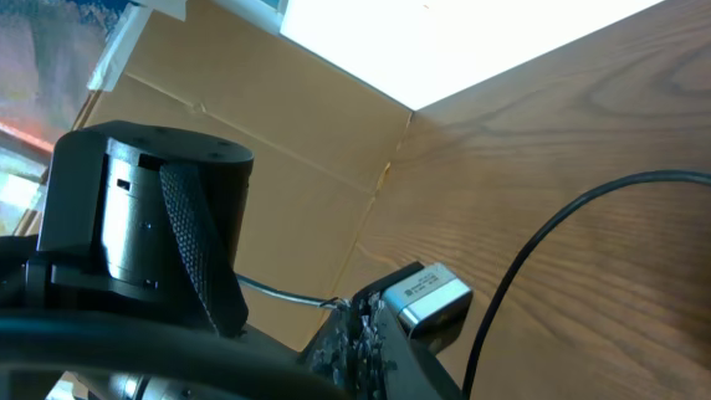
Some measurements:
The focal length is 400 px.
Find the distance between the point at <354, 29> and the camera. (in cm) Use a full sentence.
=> In camera coordinates, the point at <354, 29> has a depth of 73.2 cm.
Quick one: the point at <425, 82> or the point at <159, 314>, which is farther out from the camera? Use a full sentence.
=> Looking at the point at <159, 314> and the point at <425, 82>, the one further back is the point at <425, 82>.
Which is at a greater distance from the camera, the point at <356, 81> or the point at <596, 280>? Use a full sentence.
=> Of the point at <356, 81> and the point at <596, 280>, the camera is farther from the point at <356, 81>.
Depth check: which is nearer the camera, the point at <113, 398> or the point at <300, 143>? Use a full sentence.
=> Of the point at <113, 398> and the point at <300, 143>, the camera is closer to the point at <113, 398>.
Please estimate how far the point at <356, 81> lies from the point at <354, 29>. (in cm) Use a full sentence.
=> Between the point at <356, 81> and the point at <354, 29>, the distance is 17.6 cm.
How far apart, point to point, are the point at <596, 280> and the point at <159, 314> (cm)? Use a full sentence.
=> The estimated distance from the point at <159, 314> to the point at <596, 280> is 32.7 cm.
